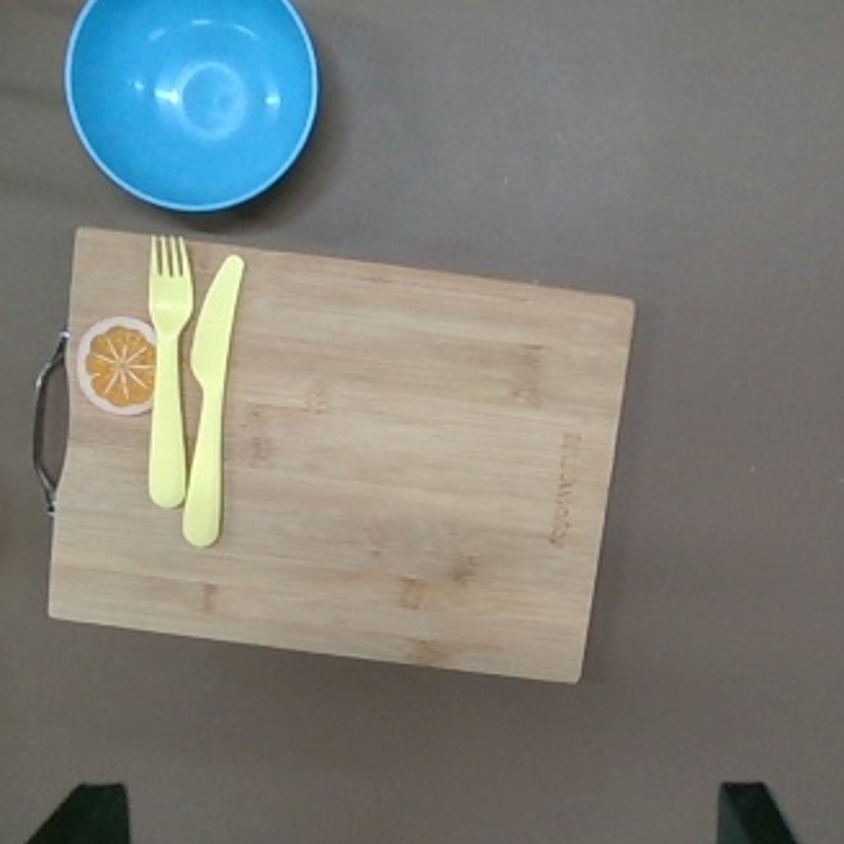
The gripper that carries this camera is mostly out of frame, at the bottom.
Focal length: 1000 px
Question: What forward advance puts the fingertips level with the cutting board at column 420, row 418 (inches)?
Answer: About 17.1 in

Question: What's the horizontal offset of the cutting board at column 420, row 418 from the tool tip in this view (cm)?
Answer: 3.1 cm to the left

